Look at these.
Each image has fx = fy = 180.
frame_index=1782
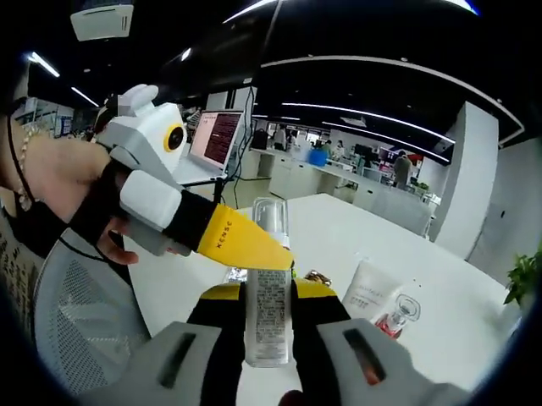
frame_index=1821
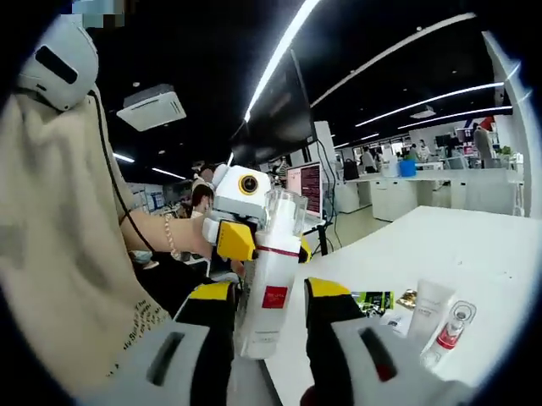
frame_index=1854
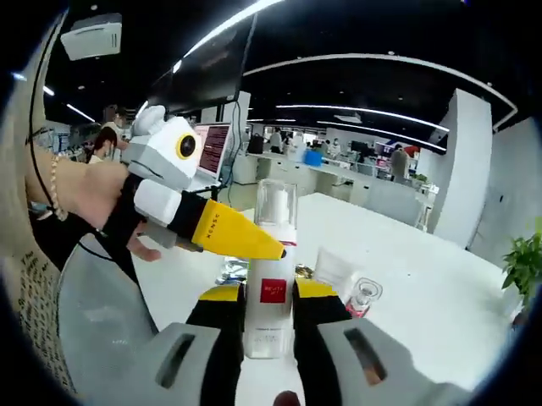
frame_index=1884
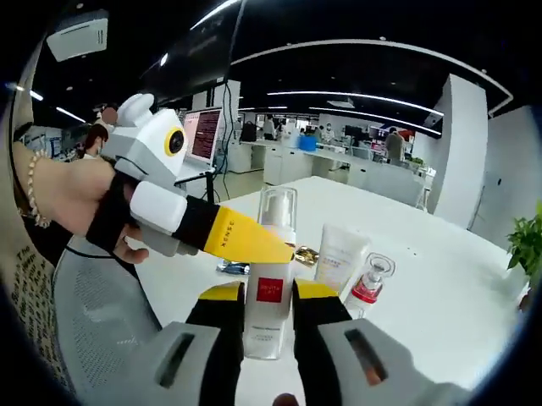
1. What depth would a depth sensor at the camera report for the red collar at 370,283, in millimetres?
167 mm
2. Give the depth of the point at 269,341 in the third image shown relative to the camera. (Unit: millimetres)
83 mm
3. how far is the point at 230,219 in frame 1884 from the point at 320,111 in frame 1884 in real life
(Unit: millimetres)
5808 mm
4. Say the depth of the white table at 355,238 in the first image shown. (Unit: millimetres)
639 mm
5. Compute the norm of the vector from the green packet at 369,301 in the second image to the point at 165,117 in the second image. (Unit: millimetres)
3197 mm
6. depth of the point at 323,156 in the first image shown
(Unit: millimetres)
2835 mm
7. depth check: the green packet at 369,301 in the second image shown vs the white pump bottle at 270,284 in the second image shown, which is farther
the green packet
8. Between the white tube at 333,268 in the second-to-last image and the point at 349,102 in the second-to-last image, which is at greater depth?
the point at 349,102 in the second-to-last image
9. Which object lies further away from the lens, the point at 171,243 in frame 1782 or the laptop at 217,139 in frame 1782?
the laptop at 217,139 in frame 1782
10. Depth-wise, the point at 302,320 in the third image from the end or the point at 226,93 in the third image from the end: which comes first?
the point at 302,320 in the third image from the end
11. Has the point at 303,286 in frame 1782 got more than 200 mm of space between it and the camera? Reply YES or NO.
NO
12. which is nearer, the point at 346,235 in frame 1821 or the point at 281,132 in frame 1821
the point at 281,132 in frame 1821
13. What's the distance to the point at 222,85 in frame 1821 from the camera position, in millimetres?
2249 mm
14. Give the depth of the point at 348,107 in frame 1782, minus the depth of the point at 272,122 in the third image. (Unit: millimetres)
-1572 mm
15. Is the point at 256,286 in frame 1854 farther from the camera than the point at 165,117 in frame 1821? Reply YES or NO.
NO
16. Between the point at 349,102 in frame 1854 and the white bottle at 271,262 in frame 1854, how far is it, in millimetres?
4928 mm
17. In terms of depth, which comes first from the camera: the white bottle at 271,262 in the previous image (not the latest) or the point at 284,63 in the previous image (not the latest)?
the white bottle at 271,262 in the previous image (not the latest)
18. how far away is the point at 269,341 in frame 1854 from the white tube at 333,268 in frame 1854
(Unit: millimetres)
149 mm
